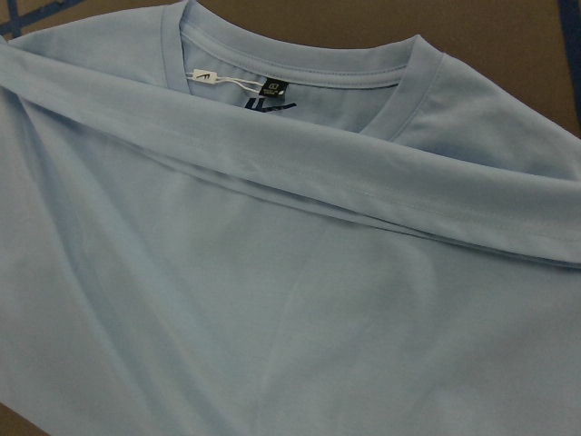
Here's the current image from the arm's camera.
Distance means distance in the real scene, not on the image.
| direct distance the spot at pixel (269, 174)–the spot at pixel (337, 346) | 12.0 centimeters |
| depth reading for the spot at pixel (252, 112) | 28.3 centimeters |
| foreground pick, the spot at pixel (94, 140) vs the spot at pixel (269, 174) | the spot at pixel (269, 174) |
